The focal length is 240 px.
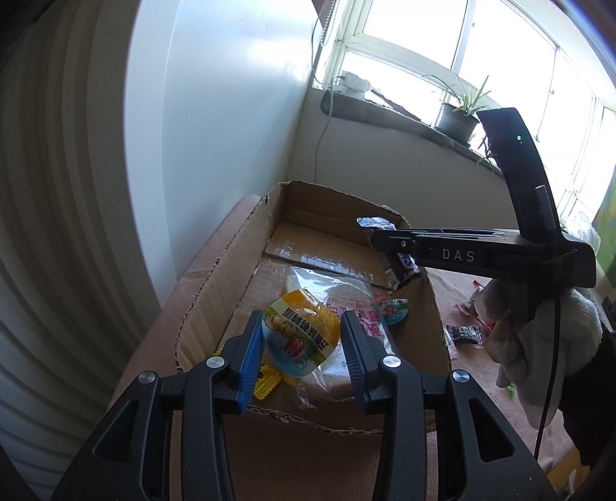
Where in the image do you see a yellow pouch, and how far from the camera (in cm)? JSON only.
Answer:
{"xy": [302, 333], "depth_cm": 10.3}

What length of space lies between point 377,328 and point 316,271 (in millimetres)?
101

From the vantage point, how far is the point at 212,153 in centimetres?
21.1

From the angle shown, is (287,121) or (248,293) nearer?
(248,293)

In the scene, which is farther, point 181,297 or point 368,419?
point 181,297

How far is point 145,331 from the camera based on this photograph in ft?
0.690

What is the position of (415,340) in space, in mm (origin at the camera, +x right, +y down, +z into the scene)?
(95, 72, 176)

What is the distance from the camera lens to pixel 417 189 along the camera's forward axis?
68.7cm

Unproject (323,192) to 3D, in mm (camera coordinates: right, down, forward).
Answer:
(26, -80, 291)

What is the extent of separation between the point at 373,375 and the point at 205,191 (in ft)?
0.740

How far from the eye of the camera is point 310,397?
4.85 inches

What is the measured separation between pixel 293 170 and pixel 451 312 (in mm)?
621

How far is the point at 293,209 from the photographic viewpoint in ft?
1.021

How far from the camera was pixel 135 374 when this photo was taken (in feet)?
0.423

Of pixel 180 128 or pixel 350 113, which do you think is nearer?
pixel 180 128

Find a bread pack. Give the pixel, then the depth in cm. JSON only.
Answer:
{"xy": [327, 285], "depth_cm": 19.7}

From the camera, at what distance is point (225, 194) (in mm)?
286

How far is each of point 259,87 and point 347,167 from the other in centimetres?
47.6

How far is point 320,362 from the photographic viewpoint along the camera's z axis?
0.337 feet
